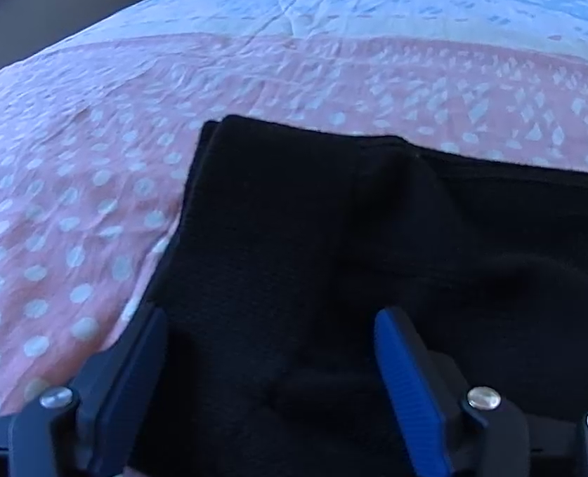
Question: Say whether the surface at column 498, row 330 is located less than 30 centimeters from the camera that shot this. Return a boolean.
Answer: true

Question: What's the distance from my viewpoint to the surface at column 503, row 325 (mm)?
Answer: 113 millimeters

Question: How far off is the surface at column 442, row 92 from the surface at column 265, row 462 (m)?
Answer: 0.239 meters

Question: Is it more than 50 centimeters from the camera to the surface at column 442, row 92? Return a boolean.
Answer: false

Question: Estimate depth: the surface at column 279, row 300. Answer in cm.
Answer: 11.7 centimeters

